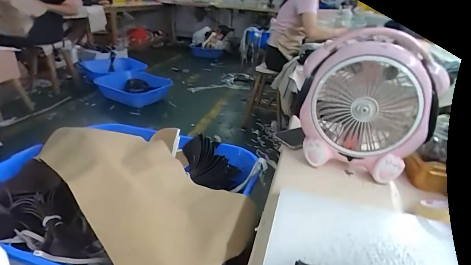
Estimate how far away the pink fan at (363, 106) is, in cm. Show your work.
Endpoints: (380, 27), (381, 184)
Physical size ≈ 31.8 cm
Size in pixels = √((381 - 380)² + (184 - 27)²) = 157 px
Focal length ≈ 300 px
Depth = focal length × physical size / size in pixels = 300 × 31.8 / 157 = 60.8 cm
